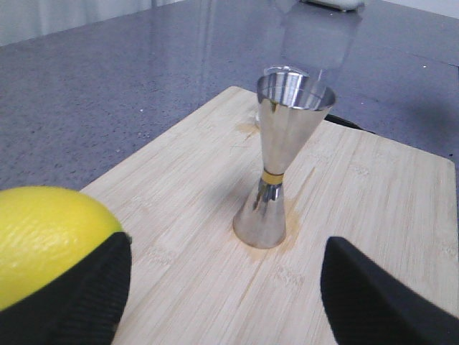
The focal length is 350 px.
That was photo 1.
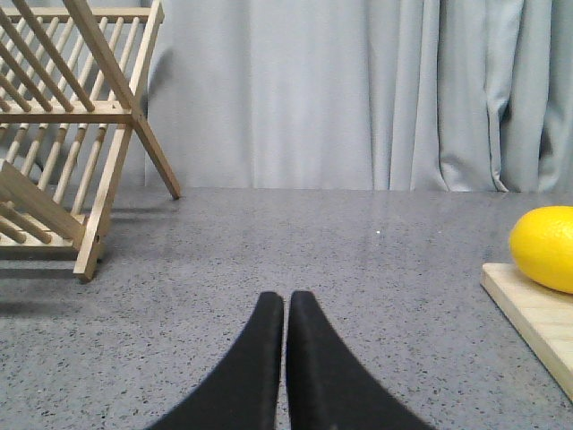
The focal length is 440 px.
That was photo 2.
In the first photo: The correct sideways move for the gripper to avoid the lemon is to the right.
